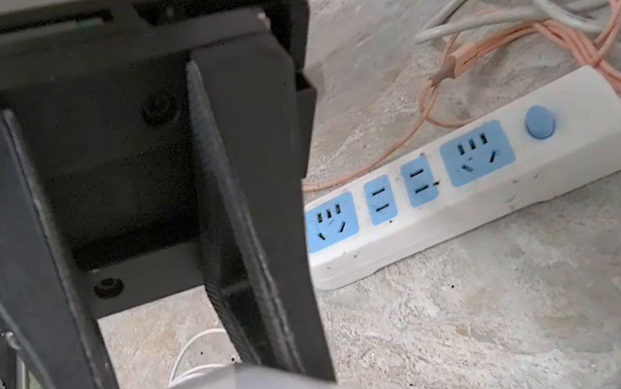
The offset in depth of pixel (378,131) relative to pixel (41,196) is 329 millimeters.
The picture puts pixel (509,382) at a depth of 265 millimeters.
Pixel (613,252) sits 284 millimeters from the camera.
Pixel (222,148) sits 104 millimeters from the camera.
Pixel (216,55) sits 112 millimeters from the camera.
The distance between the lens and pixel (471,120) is 375 millimeters.
